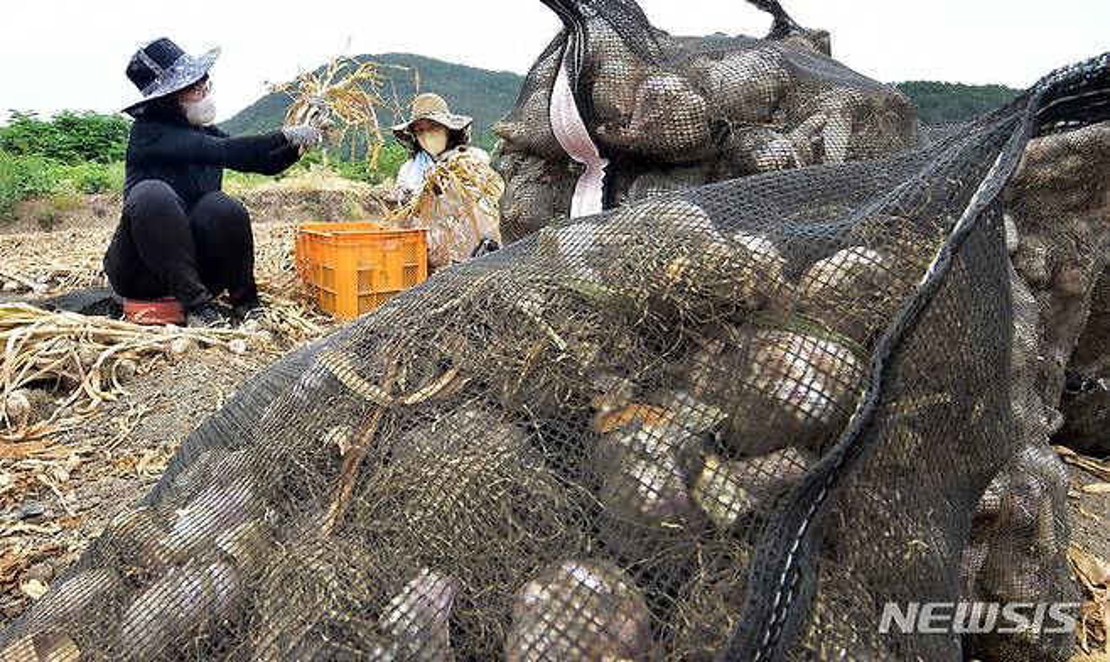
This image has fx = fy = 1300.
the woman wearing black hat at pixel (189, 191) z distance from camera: 14.9 feet
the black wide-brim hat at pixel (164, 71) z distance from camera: 14.5 feet
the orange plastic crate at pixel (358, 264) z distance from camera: 15.4 feet
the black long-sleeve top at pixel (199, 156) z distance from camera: 14.4 feet
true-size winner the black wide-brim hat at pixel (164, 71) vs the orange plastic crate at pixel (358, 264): the orange plastic crate
